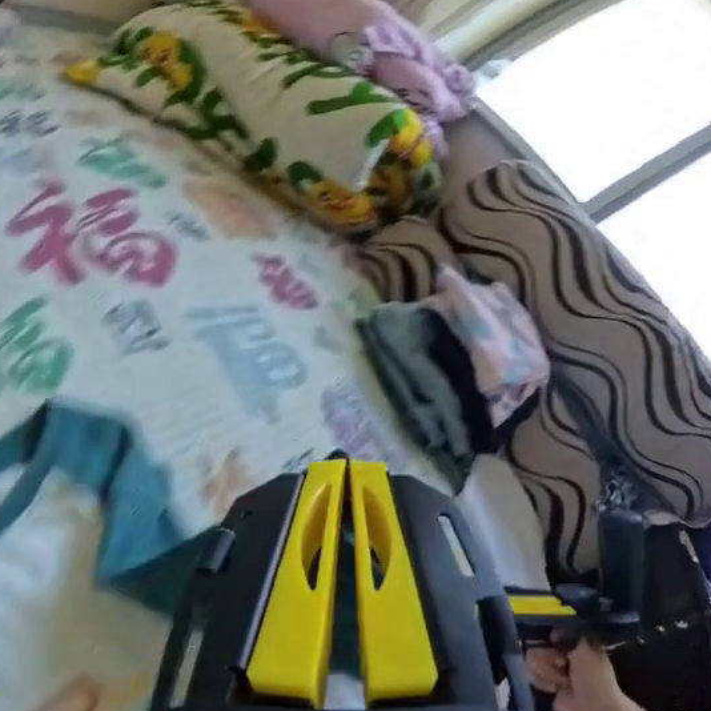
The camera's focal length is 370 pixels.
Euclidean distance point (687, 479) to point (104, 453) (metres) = 1.157
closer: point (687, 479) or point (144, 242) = point (144, 242)
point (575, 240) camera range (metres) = 0.882
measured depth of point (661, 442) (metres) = 0.739
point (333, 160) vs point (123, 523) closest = point (123, 523)
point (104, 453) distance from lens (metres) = 0.261
